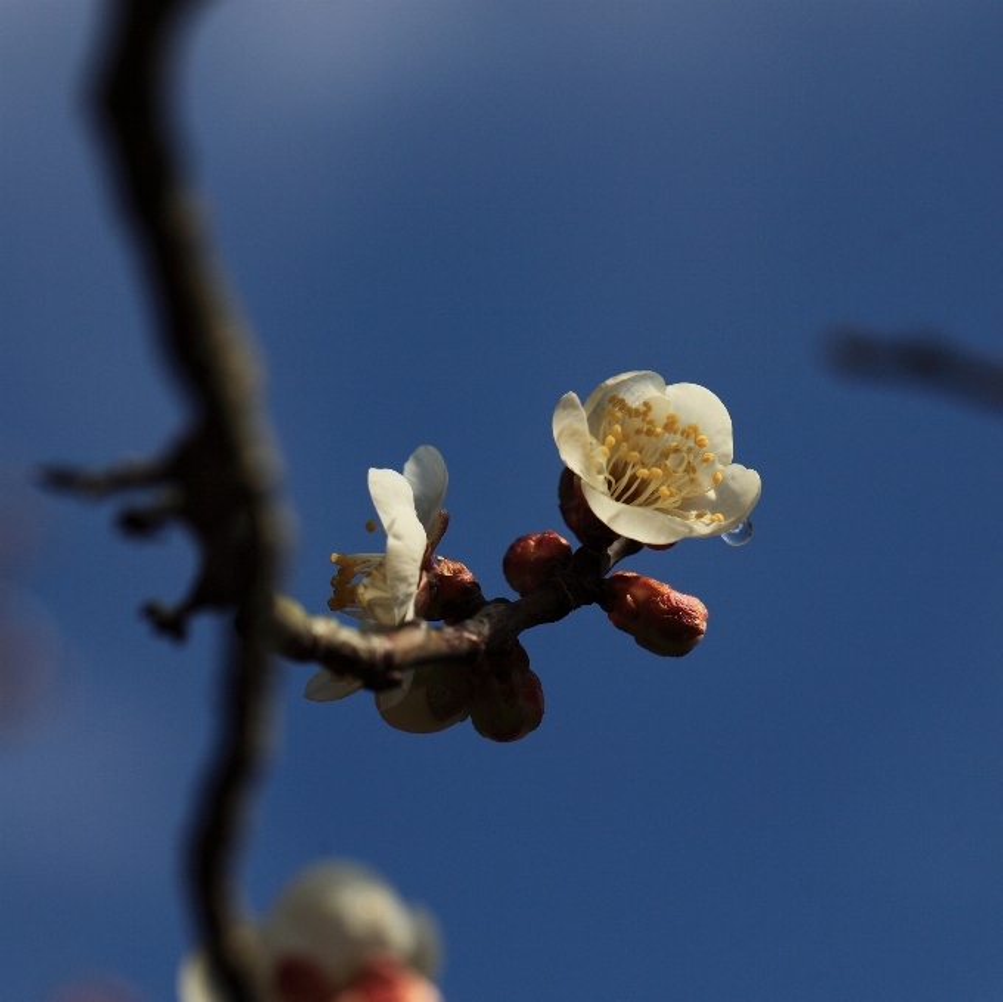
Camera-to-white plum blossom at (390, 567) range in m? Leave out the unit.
0.141
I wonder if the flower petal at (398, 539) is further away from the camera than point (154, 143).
Yes
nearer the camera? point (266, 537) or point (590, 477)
point (266, 537)
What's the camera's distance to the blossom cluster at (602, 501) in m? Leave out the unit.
0.155
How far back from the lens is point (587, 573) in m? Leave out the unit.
0.155
